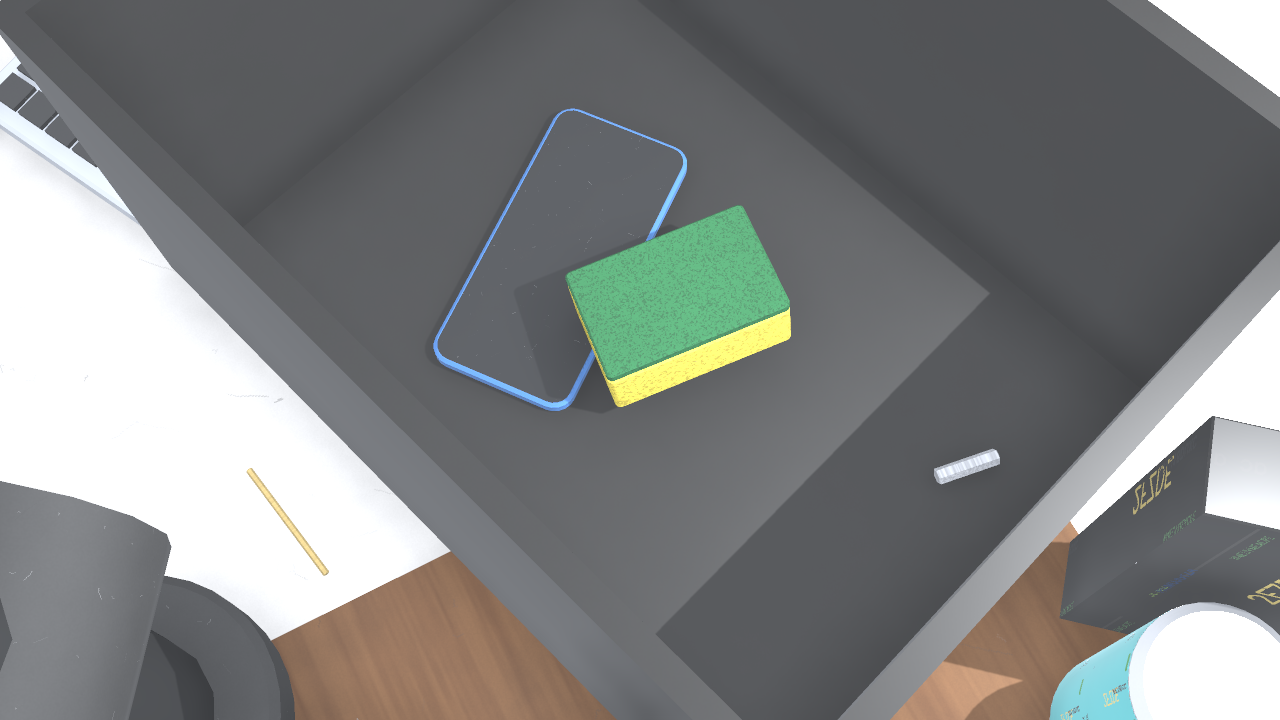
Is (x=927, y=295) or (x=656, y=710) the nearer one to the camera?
(x=656, y=710)

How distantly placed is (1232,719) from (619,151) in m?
0.39

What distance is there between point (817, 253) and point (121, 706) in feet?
1.31

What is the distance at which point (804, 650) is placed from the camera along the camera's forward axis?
656mm

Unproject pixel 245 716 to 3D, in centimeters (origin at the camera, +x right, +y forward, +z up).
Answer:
(-16.8, 61.5, -15.2)

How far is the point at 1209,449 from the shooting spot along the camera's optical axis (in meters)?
0.50

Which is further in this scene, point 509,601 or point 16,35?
point 509,601

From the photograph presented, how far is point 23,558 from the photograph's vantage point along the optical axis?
453 millimetres

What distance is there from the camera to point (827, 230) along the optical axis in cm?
73.2

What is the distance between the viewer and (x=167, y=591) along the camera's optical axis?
0.64 m

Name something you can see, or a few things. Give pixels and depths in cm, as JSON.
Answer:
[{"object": "sponge", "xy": [680, 305], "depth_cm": 66.0}]

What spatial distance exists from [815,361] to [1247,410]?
211 mm

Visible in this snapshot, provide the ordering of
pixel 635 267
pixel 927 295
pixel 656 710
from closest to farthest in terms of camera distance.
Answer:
1. pixel 656 710
2. pixel 635 267
3. pixel 927 295

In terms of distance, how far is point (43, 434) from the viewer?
70.1cm

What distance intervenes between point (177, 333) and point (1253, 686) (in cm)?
51.2

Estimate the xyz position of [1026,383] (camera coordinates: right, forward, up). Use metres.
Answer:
(0.188, 0.701, -0.011)

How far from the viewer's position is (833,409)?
697 millimetres

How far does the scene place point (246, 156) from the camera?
0.69 m
